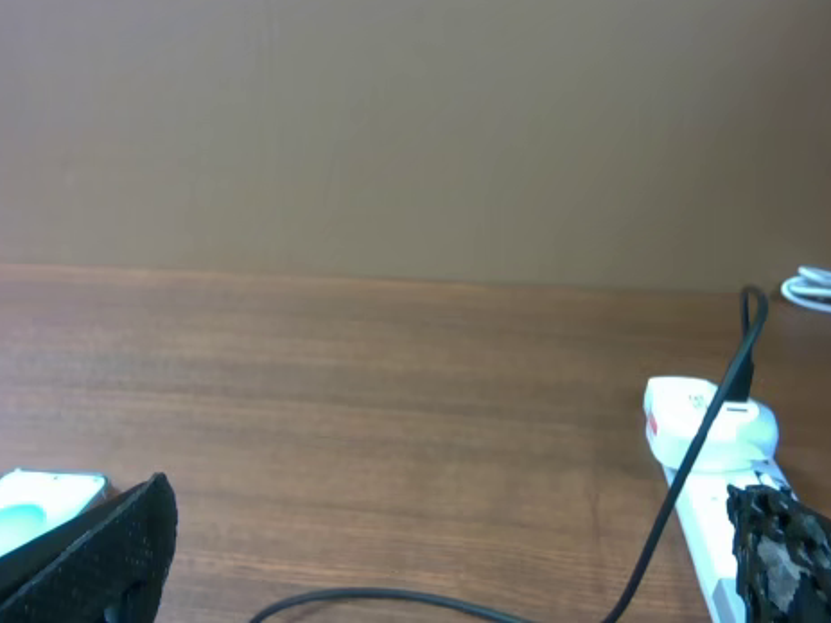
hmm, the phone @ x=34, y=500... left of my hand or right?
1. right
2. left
2
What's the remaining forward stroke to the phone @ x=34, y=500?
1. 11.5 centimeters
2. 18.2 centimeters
2
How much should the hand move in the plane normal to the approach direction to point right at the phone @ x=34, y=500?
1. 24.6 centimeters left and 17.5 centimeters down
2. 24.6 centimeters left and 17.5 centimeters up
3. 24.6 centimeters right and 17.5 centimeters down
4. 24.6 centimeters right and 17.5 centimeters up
1
